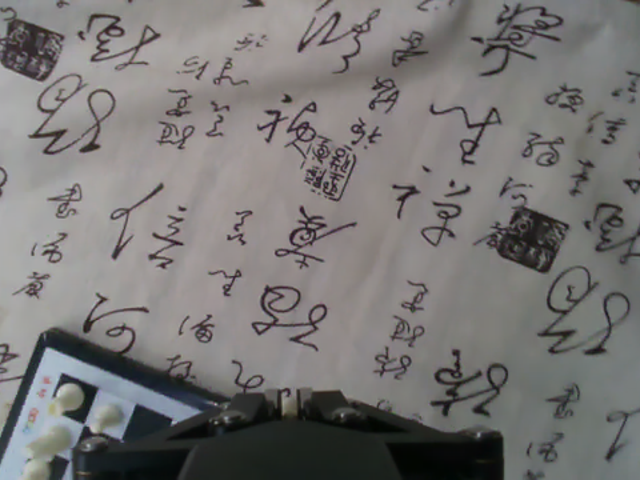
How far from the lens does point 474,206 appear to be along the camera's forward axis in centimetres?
34.5

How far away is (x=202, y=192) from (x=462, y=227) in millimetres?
150

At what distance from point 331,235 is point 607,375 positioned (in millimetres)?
175

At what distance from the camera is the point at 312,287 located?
34.8 centimetres

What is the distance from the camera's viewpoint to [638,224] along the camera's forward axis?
346 millimetres

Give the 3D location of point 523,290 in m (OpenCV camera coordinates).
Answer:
(0.115, 0.028, 0.348)

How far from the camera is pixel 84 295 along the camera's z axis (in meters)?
0.346

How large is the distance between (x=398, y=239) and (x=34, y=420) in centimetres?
23.0

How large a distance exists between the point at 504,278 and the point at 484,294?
14 millimetres

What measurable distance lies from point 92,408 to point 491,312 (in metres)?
0.232

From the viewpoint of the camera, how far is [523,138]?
343 mm

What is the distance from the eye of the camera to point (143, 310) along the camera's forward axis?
347mm

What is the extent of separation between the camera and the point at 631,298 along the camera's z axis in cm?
34.8

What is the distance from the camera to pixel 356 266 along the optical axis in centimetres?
34.7

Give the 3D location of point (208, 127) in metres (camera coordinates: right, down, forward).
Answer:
(-0.063, -0.064, 0.340)

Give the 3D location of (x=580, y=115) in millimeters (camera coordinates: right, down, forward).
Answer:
(145, -70, 342)

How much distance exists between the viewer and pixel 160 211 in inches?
13.52

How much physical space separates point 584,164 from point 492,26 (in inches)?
3.65
